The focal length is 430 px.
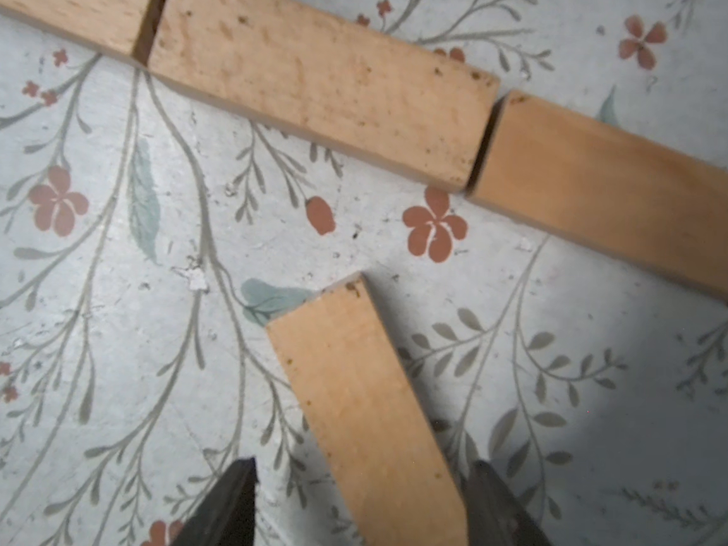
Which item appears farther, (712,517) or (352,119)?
(712,517)

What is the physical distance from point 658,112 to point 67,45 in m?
0.15

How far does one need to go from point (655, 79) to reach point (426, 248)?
0.07 m

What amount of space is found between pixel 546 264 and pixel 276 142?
0.07m

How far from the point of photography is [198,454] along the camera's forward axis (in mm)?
114

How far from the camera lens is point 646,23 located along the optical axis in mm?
105

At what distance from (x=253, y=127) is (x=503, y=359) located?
8.5 cm

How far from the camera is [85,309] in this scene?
0.11 m

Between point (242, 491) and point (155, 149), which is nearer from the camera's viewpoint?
point (242, 491)

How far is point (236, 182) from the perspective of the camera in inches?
4.25

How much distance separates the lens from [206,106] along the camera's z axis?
0.349ft

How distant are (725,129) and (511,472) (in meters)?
0.10

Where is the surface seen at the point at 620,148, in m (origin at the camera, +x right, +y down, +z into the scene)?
(0.058, -0.027, 0.095)

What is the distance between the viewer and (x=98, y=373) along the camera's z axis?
112mm

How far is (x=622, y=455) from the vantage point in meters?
0.11

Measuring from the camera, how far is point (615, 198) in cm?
9.6

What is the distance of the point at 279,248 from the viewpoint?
0.11m

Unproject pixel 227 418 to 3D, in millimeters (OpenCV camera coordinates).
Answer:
(-36, 35, 113)

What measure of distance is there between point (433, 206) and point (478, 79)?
0.03m

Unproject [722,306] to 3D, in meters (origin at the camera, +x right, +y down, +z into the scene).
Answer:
(0.093, 0.008, 0.111)
